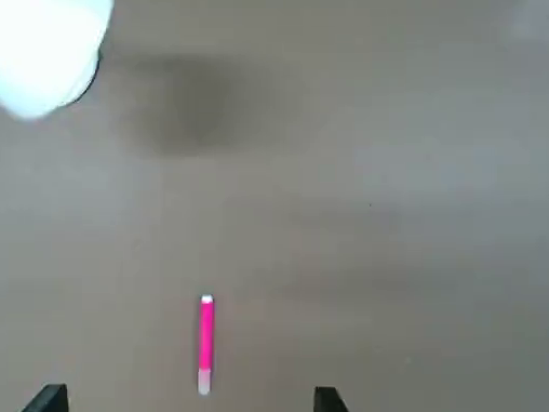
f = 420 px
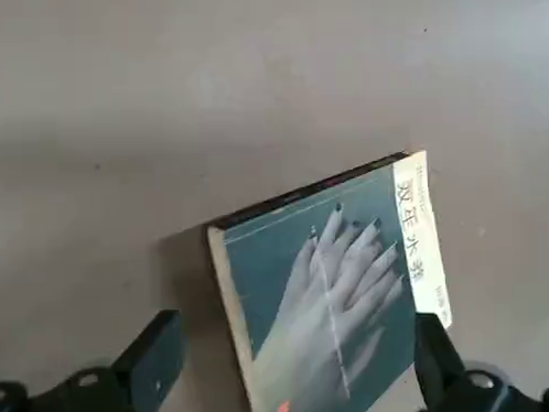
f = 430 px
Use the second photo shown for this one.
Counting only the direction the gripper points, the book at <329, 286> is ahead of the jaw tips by 12.2 cm.
